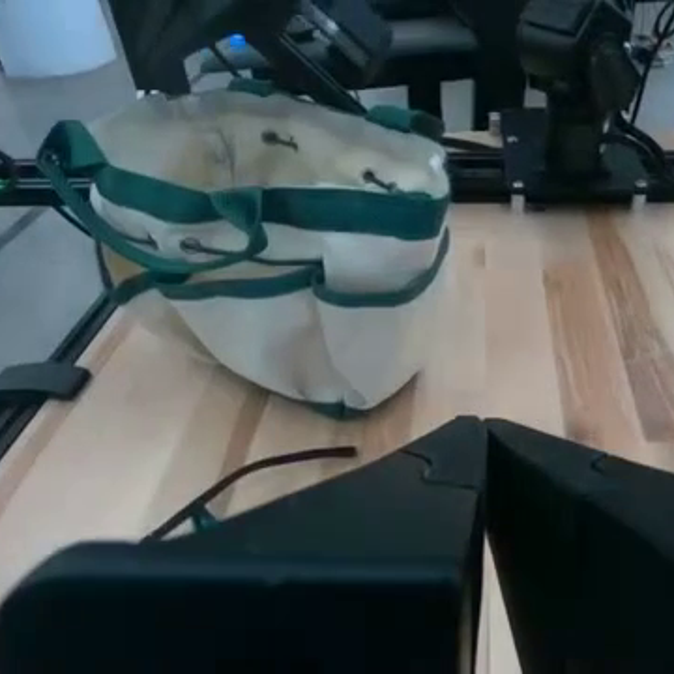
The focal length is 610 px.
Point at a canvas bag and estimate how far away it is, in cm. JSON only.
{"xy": [261, 214], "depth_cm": 27.3}
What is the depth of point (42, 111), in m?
2.934
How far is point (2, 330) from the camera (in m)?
1.769
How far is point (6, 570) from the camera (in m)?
0.287
